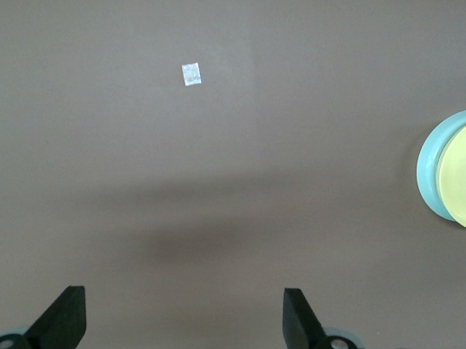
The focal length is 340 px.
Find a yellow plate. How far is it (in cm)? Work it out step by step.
Pixel: (458, 171)
Edges: (458, 132), (458, 222)
Size in the image = 222 - 132 = 90 px
Physical size ~ 13.4 cm
Distance from the camera = focal length * physical size / size in the image = 340 * 13.4 / 90 = 50.6 cm
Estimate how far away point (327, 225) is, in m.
0.530
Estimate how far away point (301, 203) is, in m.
0.523
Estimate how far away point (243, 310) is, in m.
0.545
